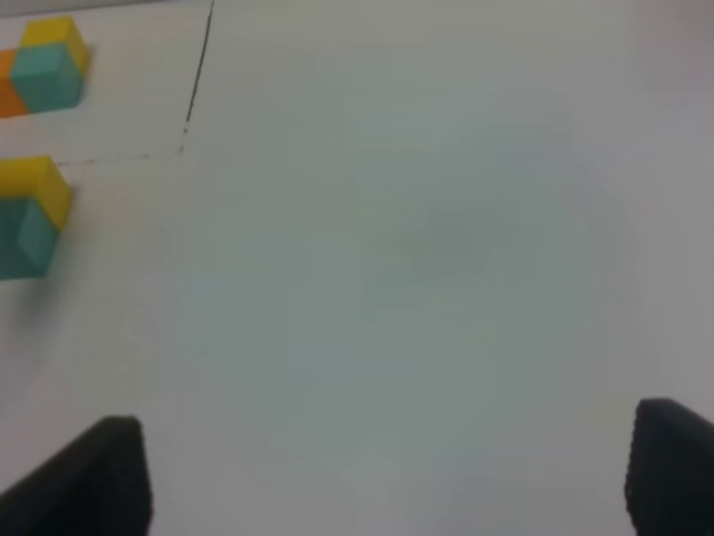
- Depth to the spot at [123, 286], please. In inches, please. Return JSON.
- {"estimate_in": 16.9}
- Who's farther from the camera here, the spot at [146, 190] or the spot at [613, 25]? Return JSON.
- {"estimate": "spot at [613, 25]"}
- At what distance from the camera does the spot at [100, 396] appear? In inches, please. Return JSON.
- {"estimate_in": 15.0}
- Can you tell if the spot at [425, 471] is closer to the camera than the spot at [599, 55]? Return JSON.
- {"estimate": true}
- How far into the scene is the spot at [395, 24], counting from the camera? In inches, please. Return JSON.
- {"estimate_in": 23.3}
